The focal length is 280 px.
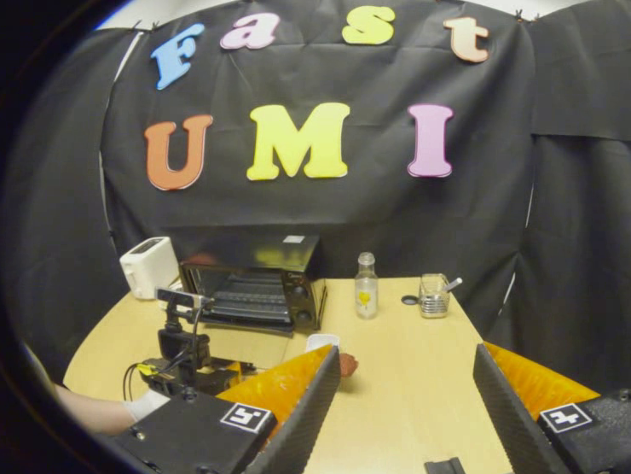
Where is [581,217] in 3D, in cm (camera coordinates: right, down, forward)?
(80.2, -8.2, 53.7)

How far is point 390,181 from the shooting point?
87.5 centimetres

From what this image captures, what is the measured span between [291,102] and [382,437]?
1.051m

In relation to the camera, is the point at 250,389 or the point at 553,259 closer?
the point at 250,389

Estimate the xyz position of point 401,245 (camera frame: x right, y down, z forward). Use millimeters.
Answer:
(306, 35, 941)

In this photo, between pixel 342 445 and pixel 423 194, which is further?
pixel 423 194

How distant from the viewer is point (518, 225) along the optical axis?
850 millimetres

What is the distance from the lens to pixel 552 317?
0.660 meters

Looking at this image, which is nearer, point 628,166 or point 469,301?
point 628,166

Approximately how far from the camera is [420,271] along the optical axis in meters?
0.961

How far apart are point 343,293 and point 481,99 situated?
2.982 ft

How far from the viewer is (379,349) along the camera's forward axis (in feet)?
1.799

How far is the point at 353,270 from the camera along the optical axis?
38.75 inches

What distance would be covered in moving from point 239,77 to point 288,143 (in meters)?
0.379

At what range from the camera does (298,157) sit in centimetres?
90.5

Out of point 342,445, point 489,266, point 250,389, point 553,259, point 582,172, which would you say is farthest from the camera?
point 489,266

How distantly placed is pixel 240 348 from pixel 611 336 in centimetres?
103.3

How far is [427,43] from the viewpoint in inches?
27.57

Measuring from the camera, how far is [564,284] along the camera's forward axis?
61.6cm

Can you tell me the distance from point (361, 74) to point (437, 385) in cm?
103.7

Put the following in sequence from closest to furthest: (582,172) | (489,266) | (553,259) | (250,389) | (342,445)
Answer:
(250,389) < (342,445) < (582,172) < (553,259) < (489,266)

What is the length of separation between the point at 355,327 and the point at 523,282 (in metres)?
0.765

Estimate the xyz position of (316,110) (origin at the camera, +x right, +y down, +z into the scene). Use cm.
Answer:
(-2.6, -48.4, 84.9)
